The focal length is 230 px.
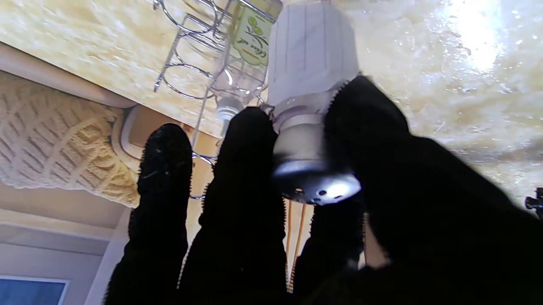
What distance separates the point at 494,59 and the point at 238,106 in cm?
27.7

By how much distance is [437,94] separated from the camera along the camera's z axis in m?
0.301

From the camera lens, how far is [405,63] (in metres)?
0.265

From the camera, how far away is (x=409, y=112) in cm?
34.5

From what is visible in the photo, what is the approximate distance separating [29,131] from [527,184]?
3.080ft

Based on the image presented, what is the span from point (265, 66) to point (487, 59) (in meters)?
0.243

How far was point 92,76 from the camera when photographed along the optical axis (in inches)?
15.93

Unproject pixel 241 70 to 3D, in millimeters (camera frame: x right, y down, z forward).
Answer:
(-15, -63, 179)

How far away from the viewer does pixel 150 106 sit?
1.548ft

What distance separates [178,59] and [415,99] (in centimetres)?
33.6

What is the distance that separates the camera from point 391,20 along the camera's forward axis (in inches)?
8.72

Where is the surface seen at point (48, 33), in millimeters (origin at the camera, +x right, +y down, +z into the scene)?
(-305, -169, 325)

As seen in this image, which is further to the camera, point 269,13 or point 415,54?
point 415,54

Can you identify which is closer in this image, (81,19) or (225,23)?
(225,23)

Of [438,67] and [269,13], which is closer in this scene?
[269,13]

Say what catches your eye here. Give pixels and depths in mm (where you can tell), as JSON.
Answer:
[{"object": "white shaker", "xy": [312, 51]}, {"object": "green label", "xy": [247, 40], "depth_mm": 184}, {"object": "rack", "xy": [182, 47]}]

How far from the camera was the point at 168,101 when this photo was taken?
44.6 cm

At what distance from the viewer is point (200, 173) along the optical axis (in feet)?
1.595
